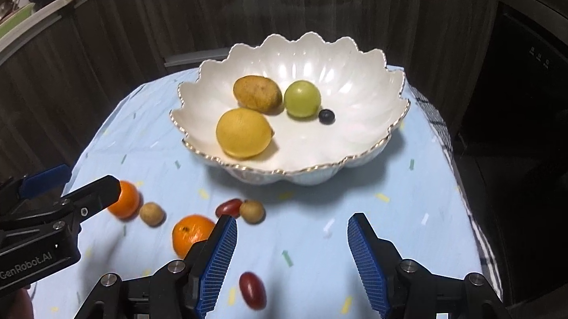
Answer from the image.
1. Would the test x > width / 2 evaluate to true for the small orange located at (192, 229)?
No
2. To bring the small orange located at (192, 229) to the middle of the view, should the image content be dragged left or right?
Right
